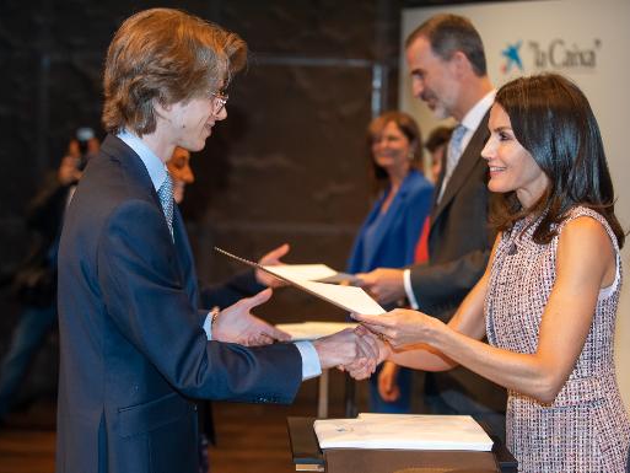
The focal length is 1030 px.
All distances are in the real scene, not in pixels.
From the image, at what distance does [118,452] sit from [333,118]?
16.4 ft

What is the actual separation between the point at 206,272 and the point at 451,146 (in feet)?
12.0

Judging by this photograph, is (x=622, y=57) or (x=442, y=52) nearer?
(x=442, y=52)

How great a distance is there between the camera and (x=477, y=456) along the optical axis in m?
2.10

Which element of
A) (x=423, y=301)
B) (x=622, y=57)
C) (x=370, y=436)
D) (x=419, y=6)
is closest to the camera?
(x=370, y=436)

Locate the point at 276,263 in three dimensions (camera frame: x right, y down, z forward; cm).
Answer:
(-13, 9, 356)

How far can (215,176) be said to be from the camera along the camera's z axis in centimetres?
692

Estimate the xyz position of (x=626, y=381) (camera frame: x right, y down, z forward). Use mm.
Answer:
(1410, 655, 4622)

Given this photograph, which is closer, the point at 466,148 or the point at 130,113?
the point at 130,113

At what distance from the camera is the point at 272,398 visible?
2.27 metres

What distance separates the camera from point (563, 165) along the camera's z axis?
2450 mm

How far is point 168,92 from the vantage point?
2302 mm

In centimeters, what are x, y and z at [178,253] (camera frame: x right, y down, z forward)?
(-33, 4, 248)

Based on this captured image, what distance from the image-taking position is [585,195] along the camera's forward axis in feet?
7.96

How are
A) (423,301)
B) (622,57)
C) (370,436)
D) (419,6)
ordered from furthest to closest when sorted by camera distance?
(419,6), (622,57), (423,301), (370,436)

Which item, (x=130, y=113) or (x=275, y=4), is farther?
(x=275, y=4)

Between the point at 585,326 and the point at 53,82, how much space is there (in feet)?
17.8

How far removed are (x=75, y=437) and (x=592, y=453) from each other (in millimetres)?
1167

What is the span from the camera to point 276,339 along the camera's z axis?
2794mm

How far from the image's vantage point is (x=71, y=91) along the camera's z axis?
22.8ft

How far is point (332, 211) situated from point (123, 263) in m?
4.93

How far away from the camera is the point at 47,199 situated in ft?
20.0

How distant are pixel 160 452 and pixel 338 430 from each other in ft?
1.25
